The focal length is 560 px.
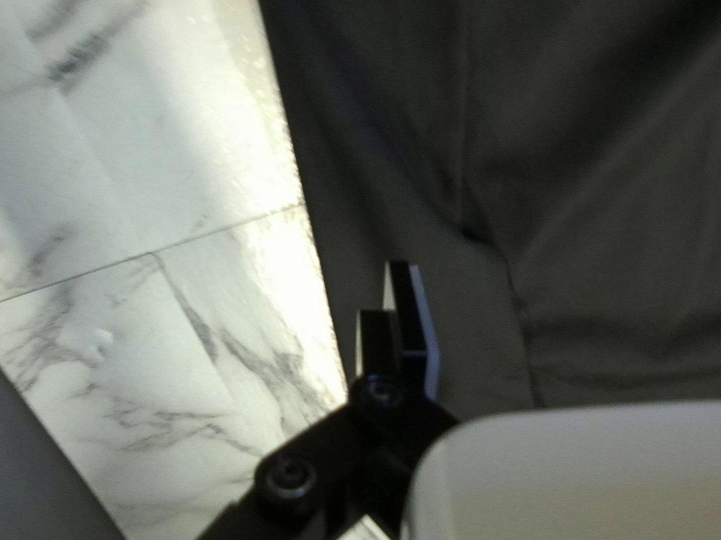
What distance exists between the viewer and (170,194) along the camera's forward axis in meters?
0.298

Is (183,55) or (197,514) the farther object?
(197,514)

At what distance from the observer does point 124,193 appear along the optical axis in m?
0.304

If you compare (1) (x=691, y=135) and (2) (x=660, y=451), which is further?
(1) (x=691, y=135)

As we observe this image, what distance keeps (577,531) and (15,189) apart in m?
0.337

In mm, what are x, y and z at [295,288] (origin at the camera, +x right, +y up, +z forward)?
(-35, -10, 309)

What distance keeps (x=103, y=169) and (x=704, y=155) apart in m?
0.281

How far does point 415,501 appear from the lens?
0.077 meters

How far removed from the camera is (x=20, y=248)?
33.2 cm

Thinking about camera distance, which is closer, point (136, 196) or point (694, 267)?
point (694, 267)

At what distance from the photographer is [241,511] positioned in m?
0.092

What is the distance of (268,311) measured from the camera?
32.0 centimetres

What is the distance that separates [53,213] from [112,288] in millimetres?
52

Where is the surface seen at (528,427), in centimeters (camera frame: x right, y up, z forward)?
(2.3, -2.2, 8.0)

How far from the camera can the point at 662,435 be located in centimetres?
7.9

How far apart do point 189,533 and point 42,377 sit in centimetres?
15.8

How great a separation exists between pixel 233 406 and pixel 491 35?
253 millimetres

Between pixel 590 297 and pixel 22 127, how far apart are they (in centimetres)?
29.9

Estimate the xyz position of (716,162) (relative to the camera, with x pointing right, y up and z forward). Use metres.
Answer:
(0.146, 0.044, 0.245)

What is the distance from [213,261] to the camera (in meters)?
0.312

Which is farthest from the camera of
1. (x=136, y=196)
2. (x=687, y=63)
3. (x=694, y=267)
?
(x=136, y=196)

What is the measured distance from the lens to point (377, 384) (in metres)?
0.108

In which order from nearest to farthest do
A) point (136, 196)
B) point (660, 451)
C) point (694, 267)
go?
point (660, 451) → point (694, 267) → point (136, 196)
